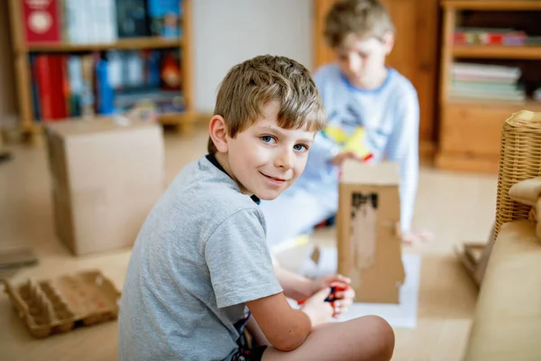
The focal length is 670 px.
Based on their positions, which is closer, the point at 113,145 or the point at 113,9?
the point at 113,145

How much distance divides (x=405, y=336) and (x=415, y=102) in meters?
0.81

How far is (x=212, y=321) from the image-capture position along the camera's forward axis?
1.08m

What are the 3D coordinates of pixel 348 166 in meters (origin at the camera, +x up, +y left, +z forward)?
(0.04, -0.20, 1.71)

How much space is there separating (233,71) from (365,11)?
95cm

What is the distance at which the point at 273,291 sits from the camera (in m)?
1.00

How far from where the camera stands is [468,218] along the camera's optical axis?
2.25m

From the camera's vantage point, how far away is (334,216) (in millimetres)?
2172

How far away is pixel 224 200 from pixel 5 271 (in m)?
1.11

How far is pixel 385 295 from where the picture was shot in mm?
1646

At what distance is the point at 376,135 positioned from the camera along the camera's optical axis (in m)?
2.06

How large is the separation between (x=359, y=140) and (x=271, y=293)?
110 cm

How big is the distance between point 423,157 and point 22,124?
1811 mm

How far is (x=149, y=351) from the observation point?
106 cm

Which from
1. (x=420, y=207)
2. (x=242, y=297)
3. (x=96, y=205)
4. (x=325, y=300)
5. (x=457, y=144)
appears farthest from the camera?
(x=457, y=144)

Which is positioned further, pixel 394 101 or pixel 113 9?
pixel 113 9

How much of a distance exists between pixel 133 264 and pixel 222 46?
252cm

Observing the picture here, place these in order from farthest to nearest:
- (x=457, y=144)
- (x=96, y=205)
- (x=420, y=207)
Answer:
(x=457, y=144), (x=420, y=207), (x=96, y=205)

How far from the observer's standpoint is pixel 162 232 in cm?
105

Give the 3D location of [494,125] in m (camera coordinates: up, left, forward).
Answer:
(0.22, -0.90, 2.71)

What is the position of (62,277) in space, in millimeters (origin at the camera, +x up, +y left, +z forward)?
(-254, 545, 1767)

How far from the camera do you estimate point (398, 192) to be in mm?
1579
